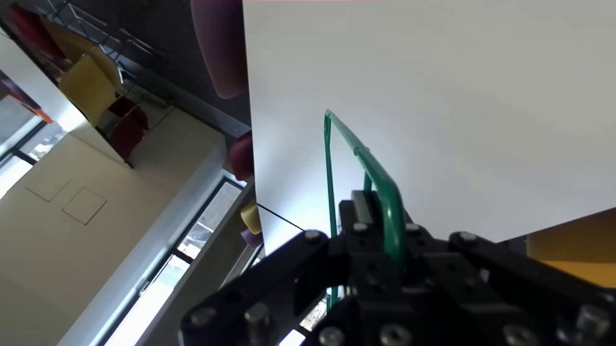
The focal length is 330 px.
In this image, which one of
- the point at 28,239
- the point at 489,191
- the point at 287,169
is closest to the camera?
the point at 489,191

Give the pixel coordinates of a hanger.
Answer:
[380,179]

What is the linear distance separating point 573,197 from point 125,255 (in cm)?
288.1

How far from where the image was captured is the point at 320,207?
1.290 m

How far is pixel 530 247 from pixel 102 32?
3.184m

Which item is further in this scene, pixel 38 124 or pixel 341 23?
pixel 38 124

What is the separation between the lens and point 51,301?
246.5 centimetres

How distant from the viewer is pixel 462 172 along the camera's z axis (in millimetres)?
691

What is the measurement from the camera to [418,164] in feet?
2.450

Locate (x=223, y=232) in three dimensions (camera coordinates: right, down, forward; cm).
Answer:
(-76.7, 57.9, 315.5)

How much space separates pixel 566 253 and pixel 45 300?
3.146 metres

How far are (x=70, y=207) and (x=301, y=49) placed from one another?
284.0 centimetres

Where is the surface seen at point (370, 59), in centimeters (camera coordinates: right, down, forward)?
(11.8, -19.7, 57.4)

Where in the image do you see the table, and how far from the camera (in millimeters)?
(289,199), 1392 millimeters

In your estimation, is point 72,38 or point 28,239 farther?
point 28,239

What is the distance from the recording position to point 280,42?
653 millimetres

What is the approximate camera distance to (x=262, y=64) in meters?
0.736

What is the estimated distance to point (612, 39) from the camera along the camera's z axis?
1.235 ft

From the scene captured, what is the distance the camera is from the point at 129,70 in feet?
9.962
